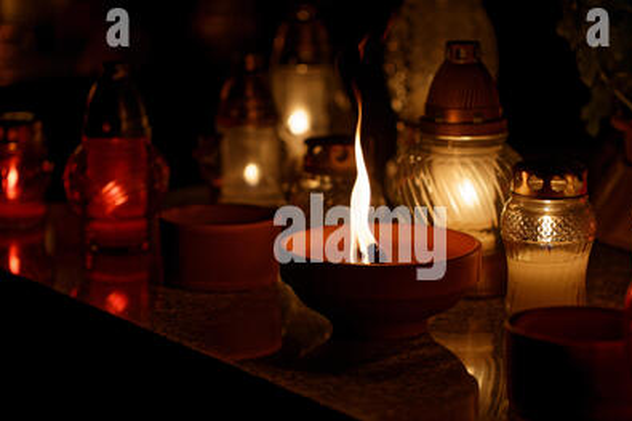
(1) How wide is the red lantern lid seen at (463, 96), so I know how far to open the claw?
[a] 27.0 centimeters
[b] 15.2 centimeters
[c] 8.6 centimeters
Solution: c
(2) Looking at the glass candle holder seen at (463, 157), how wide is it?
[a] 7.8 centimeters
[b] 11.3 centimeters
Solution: b
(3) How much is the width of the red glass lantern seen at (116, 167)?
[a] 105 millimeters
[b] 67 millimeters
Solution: a
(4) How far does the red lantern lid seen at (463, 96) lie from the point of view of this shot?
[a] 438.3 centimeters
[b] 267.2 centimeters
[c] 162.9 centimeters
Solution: c
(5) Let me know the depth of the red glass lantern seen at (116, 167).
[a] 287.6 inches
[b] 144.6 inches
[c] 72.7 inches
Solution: c
